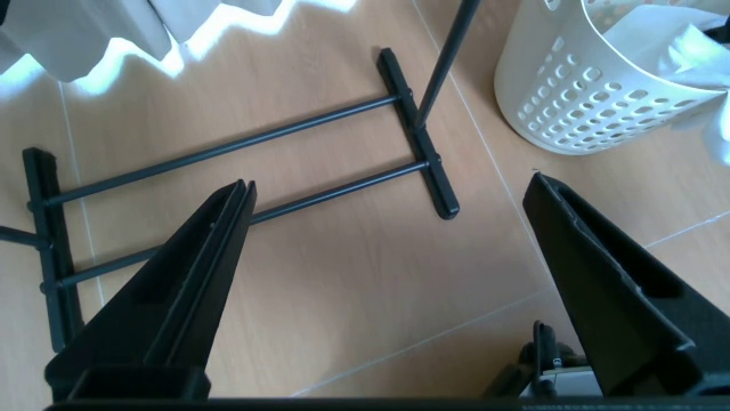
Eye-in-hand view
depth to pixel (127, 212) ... 28.4 inches
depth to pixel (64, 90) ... 30.4 inches
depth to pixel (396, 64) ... 31.7 inches
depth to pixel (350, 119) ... 31.2 inches
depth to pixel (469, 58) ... 33.1 inches
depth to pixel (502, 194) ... 30.1 inches
